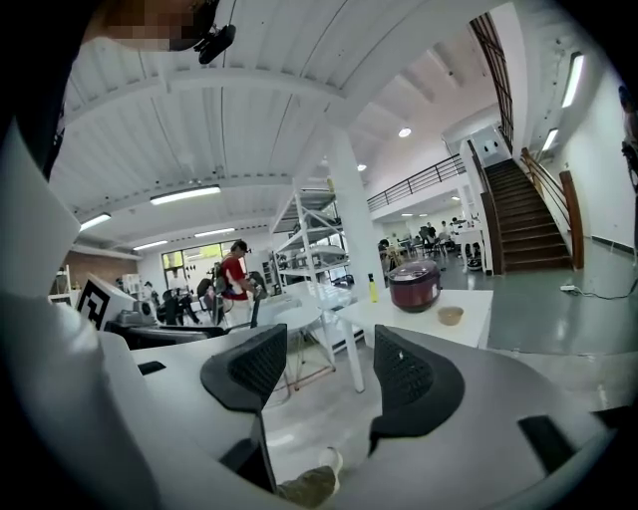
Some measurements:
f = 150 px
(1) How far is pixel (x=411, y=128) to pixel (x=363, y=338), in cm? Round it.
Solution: 845 cm
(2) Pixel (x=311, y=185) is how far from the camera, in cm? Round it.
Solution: 611 cm
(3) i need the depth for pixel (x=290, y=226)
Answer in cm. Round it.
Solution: 270 cm
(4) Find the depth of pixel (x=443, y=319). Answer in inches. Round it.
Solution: 20 in
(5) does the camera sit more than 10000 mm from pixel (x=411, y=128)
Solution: no
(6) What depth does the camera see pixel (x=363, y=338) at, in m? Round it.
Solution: 1.77 m
